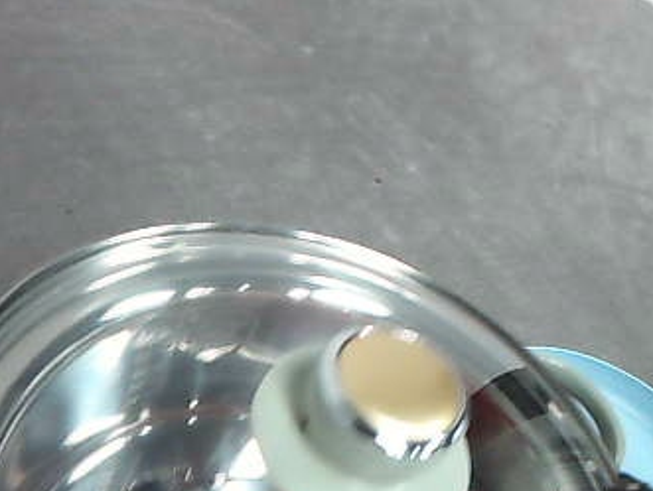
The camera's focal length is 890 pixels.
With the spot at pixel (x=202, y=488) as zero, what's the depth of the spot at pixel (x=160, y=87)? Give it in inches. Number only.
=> 10.4
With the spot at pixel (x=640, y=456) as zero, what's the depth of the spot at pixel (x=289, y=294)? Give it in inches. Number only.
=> -6.9
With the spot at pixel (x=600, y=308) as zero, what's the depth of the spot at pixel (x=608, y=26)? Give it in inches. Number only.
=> 16.0
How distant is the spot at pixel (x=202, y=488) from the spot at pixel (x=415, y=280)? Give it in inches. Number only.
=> 5.3
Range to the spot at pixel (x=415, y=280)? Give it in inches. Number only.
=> 14.8
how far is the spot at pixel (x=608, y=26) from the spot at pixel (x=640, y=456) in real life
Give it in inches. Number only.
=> 25.7
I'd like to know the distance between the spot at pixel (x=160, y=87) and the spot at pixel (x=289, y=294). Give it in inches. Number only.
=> 13.5
